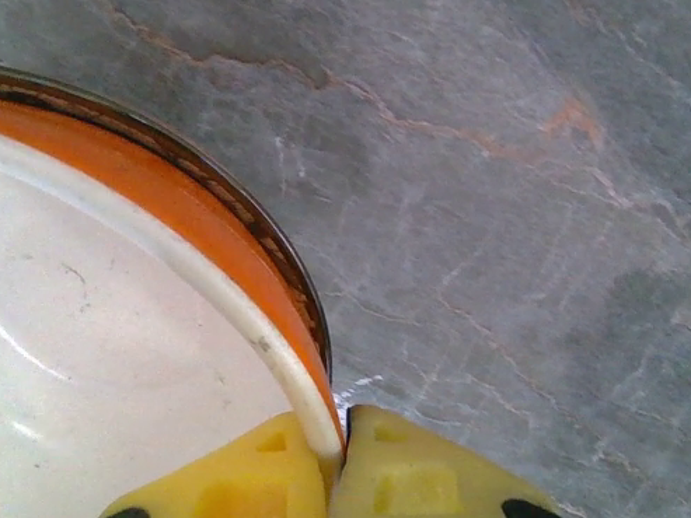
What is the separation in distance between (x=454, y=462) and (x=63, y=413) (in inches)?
3.48

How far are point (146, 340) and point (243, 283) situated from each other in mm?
51

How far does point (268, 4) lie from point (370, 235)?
0.219 feet

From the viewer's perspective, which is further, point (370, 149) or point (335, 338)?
point (335, 338)

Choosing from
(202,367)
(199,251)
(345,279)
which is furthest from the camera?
(345,279)

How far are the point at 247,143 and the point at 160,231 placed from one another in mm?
82

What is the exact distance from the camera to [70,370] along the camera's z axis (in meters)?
0.116

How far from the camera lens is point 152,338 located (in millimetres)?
112

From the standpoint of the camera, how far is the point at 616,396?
193 mm

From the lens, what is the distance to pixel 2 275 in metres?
0.105

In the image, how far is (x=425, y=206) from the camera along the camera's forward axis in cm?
15.6

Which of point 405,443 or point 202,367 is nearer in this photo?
point 405,443

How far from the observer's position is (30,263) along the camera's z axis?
104 mm

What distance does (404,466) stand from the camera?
2.87 inches

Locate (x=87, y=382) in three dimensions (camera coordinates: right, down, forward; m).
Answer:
(-0.055, 0.026, 0.117)

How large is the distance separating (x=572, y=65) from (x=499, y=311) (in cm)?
7.5

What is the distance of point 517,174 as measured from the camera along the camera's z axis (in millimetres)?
155

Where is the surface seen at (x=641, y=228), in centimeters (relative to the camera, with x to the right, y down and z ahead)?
(8.9, -0.9, 16.7)

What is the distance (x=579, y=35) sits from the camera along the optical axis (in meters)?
0.141

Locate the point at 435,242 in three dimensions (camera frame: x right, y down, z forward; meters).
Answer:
(0.026, -0.005, 0.161)

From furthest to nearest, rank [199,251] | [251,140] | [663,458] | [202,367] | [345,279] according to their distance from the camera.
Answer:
[663,458], [345,279], [251,140], [202,367], [199,251]

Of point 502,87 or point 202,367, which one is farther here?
point 502,87

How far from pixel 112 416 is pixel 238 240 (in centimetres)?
6.3
